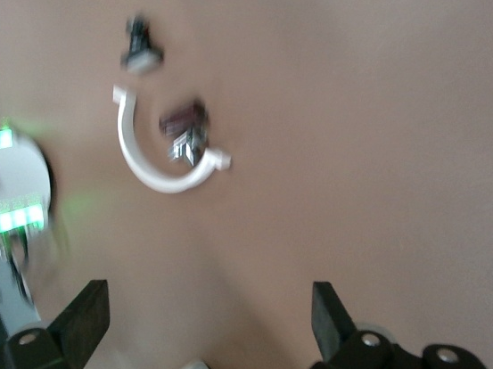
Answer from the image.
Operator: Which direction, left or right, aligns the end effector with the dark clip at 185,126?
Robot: Left
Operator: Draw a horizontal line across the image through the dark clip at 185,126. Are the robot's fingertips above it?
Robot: No
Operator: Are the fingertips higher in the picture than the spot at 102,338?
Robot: Yes
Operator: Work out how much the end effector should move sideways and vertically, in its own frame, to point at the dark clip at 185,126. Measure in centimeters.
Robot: Left: 4.8 cm, then up: 9.3 cm
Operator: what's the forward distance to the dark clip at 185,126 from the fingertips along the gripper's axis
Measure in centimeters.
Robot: Approximately 28.2 cm
